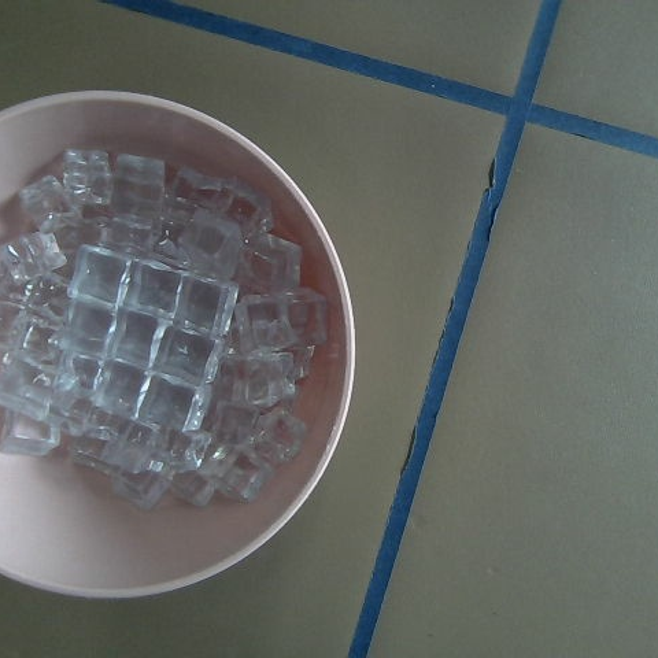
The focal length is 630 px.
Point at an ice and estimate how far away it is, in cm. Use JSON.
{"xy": [85, 167], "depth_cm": 28.9}
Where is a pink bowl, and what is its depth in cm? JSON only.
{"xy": [43, 521], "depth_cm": 29.1}
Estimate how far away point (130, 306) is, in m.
0.291
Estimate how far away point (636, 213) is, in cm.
33.6
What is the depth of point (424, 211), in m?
0.339
